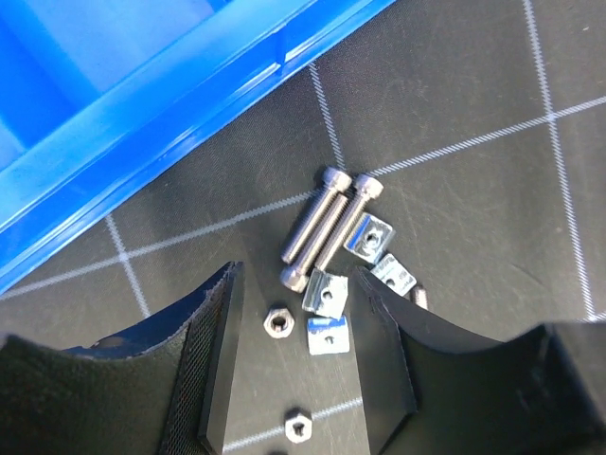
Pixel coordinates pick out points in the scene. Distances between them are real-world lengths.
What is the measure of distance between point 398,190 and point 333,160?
34 millimetres

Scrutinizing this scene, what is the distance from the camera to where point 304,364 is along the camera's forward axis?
185 millimetres

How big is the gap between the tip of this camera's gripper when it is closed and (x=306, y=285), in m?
0.032

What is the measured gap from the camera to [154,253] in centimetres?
17.2

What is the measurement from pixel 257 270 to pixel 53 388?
5.39 inches

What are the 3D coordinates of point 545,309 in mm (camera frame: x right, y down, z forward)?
(126, 41, 191)

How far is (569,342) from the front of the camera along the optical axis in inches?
1.34

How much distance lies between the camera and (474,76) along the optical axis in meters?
0.173

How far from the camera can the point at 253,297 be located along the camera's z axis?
17.8cm

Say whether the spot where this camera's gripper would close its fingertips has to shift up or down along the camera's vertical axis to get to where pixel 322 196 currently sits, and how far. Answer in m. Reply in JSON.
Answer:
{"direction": "up", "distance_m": 0.033}

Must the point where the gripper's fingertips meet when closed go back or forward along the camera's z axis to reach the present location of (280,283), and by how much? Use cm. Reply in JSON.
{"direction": "forward", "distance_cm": 2.9}

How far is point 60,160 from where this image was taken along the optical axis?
81mm

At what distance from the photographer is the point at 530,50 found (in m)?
0.173

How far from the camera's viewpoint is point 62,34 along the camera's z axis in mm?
153

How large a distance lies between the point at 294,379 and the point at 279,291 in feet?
0.151

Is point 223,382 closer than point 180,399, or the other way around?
point 180,399

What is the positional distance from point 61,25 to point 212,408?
6.41 inches

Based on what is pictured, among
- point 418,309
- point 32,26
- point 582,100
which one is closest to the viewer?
point 418,309

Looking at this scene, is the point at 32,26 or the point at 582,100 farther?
the point at 582,100

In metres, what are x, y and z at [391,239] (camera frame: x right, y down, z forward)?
(0.042, 0.005, 0.178)

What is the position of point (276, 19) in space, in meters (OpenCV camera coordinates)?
(-0.006, -0.047, 0.082)

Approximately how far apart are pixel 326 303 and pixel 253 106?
0.316 ft

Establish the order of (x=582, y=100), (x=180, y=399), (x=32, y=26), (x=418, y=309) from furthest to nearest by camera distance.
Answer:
(x=582, y=100)
(x=32, y=26)
(x=418, y=309)
(x=180, y=399)

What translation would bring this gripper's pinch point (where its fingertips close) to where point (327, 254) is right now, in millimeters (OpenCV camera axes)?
(14, -7, 25)

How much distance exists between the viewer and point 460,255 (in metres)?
0.184

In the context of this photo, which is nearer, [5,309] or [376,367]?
[376,367]

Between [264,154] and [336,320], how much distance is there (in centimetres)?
8.5
